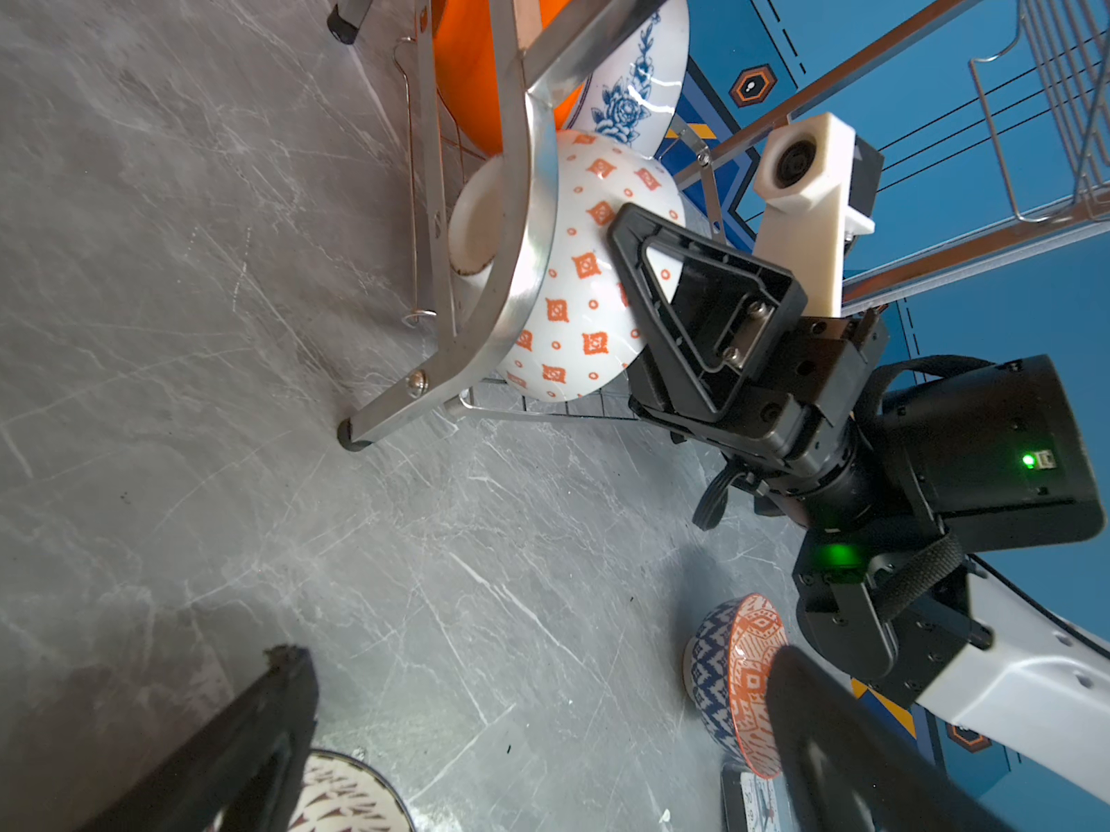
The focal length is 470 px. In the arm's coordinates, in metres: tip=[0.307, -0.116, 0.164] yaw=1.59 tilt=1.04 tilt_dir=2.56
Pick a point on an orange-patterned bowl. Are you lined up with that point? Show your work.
Orange-patterned bowl: pixel (731, 625)
Spot straight below the gripper: (288, 628)
Gap right in the image: about 0.285 m
Gap up in the image: about -0.014 m
Image right, in the arm's axes = (cos(yaw), sin(yaw)) = (cos(1.59), sin(1.59)) = (-0.019, 1.000)
Image up, in the arm's axes = (-sin(yaw), cos(yaw)) = (-1.000, -0.019)
Move = gap right * image right + gap up * image up = 0.285 * (-0.019, 1.000) + (-0.014) * (-1.000, -0.019) = (0.009, 0.285) m
New position = tip + move = (0.307, -0.116) + (0.009, 0.285) = (0.316, 0.169) m
Length of the move = sqrt(0.009^2 + 0.285^2) = 0.285 m
Lined up (within 0.02 m)? 0.285 >= 0.02, so no
